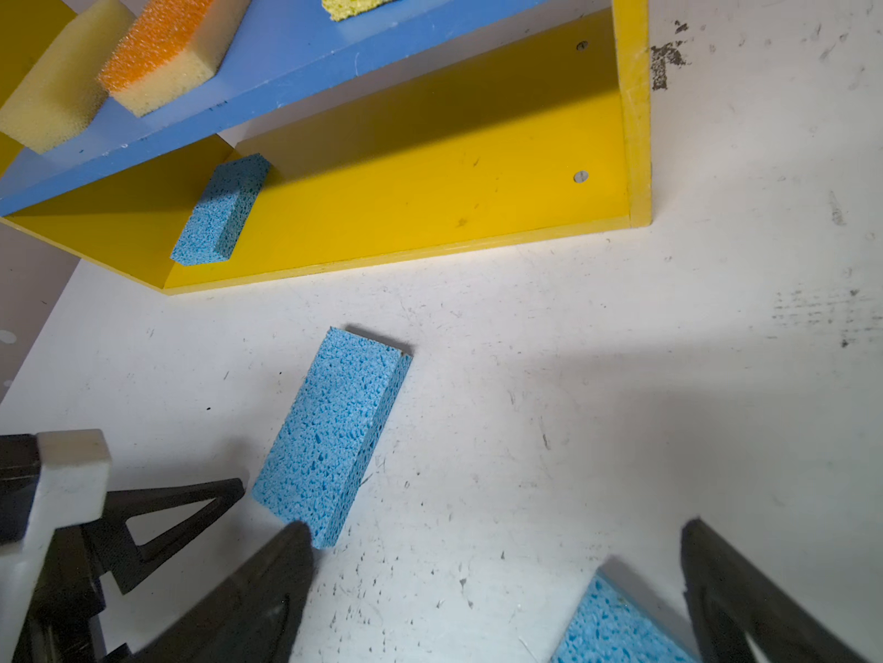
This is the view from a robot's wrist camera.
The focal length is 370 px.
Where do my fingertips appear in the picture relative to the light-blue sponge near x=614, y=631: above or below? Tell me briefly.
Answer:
In the picture, the fingertips are above the light-blue sponge near x=614, y=631.
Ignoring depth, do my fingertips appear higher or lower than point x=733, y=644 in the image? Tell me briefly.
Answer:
The fingertips are higher in the image.
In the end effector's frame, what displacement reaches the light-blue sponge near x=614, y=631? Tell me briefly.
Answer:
About 49 millimeters right, 87 millimeters down and 24 millimeters forward.
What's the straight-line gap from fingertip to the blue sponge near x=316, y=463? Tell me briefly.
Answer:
Approximately 194 millimeters.
